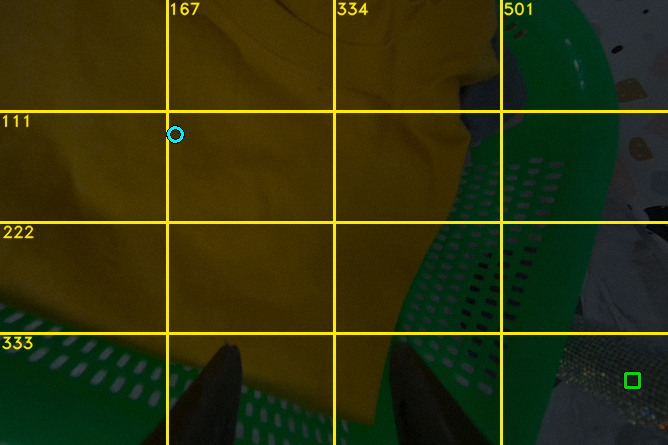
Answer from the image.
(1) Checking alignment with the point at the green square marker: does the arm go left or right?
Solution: right
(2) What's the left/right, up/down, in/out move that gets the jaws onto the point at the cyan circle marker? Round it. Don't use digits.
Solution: left: three inches, then up: two inches, then forward: three inches
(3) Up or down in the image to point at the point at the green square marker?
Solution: down
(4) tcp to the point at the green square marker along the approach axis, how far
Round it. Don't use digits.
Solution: one inch
